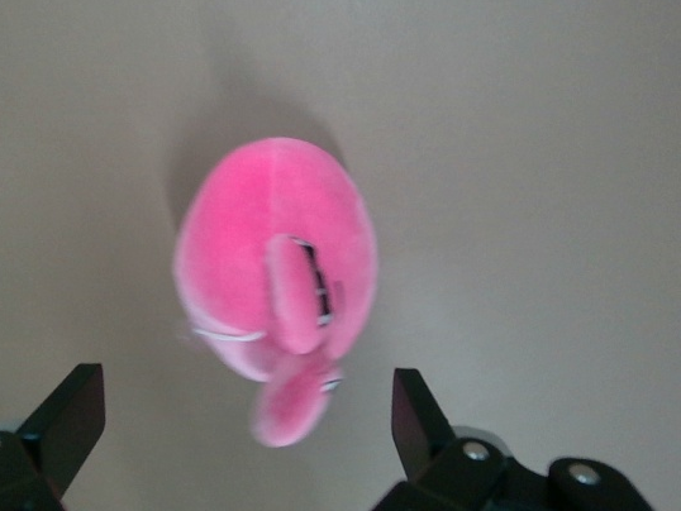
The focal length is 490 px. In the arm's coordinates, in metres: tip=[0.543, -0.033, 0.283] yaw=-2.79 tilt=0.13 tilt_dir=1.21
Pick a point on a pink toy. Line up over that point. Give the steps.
Pink toy: pixel (277, 248)
Going straight down, the gripper lands at: (273, 306)
Offset right in the picture ≈ 0.002 m
Offset up in the picture ≈ 0.028 m
Picture right, in the arm's axes = (cos(yaw), sin(yaw)) = (cos(-2.79), sin(-2.79)) = (-0.939, -0.344)
Picture up, in the arm's axes = (-sin(yaw), cos(yaw)) = (0.344, -0.939)
Move = offset right × picture right + offset up × picture up = 0.002 × (-0.939, -0.344) + 0.028 × (0.344, -0.939) = (0.008, -0.027) m
Target = tip + move = (0.543, -0.033) + (0.008, -0.027) = (0.551, -0.060) m
Length of the move = √(0.008² + (-0.027)²) = 0.028 m
Lined up before the move (within 0.02 m)? 0.028 ≥ 0.02, so no
